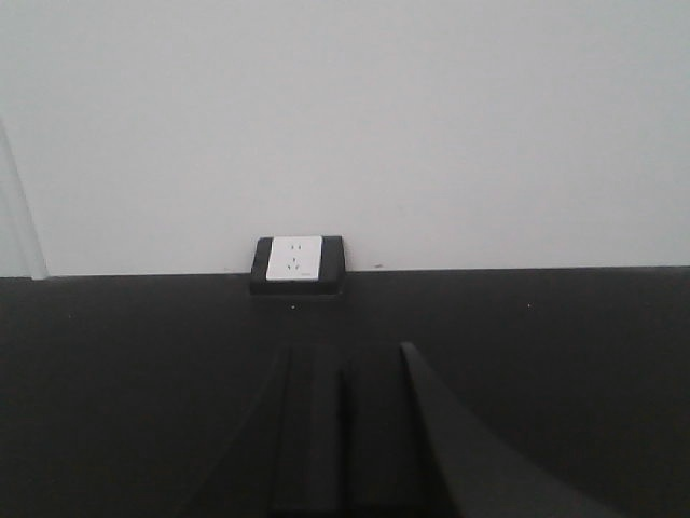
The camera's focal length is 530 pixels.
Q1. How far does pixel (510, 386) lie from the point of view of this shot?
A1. Looks like 22.7 in.

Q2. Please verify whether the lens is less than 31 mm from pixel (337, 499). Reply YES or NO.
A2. NO

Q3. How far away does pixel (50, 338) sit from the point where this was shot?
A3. About 29.9 in from the camera.

